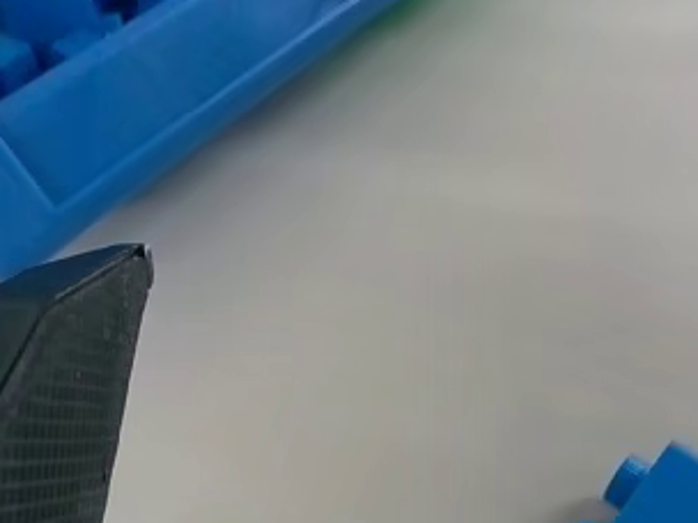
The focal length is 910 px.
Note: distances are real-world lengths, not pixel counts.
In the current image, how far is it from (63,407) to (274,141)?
0.516ft

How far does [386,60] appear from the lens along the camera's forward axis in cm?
24.9

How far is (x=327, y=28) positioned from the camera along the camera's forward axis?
21.0 cm

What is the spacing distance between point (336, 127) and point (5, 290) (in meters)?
0.156

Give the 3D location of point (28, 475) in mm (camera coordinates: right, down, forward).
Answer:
(-24, 16, 71)

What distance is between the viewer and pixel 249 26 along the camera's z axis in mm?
199

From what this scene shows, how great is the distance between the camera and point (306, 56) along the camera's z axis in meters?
0.207

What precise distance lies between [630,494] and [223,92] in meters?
0.113

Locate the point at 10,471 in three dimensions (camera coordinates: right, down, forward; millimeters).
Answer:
(-25, 15, 68)

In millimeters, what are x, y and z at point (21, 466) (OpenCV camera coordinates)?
(-25, 15, 70)

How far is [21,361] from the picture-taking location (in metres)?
0.071

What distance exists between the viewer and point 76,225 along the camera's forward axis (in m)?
0.178

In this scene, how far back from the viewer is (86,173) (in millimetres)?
178

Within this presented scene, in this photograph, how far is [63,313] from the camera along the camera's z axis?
7.8 cm

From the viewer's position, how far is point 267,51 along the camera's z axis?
0.200 meters
